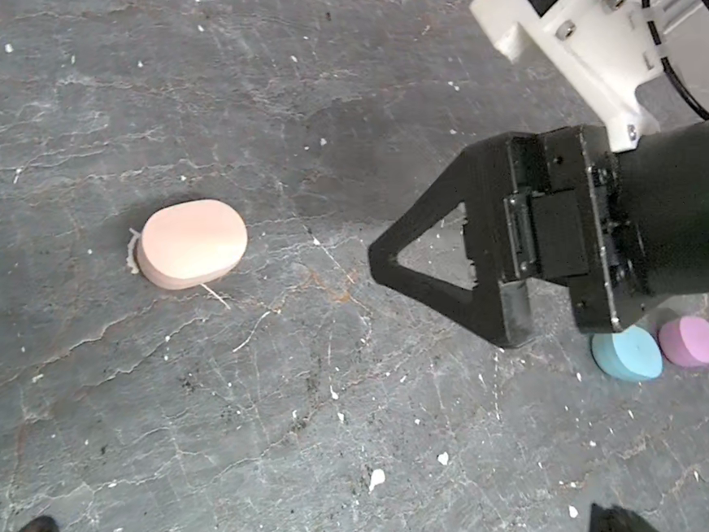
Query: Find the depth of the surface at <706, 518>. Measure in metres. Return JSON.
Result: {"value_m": 0.466}
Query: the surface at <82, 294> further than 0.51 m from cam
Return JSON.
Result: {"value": false}
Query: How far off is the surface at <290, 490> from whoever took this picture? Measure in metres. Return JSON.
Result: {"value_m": 0.300}
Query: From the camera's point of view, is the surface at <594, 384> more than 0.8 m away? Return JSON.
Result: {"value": false}
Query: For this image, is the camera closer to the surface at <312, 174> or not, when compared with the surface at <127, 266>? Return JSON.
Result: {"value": false}
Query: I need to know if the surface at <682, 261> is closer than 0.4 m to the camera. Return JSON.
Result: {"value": true}
